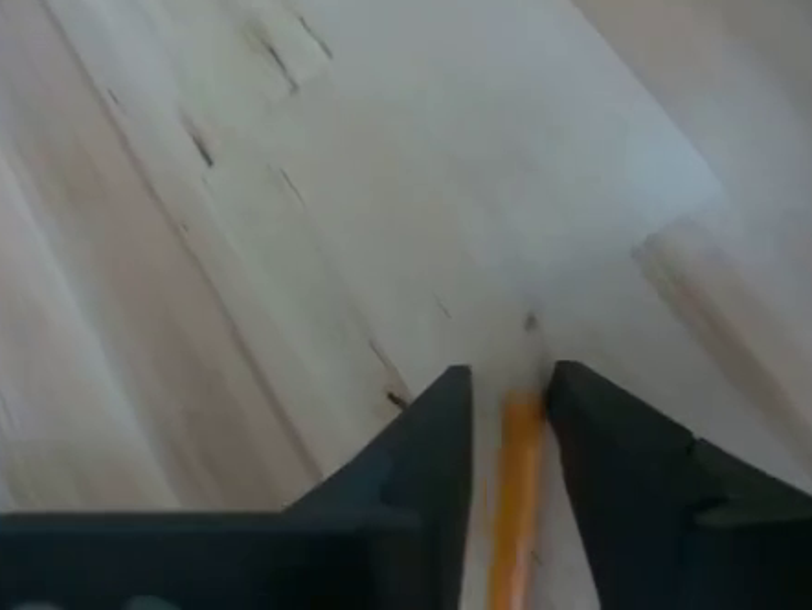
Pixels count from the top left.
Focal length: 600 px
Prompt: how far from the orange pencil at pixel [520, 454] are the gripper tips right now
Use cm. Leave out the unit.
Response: 1.5

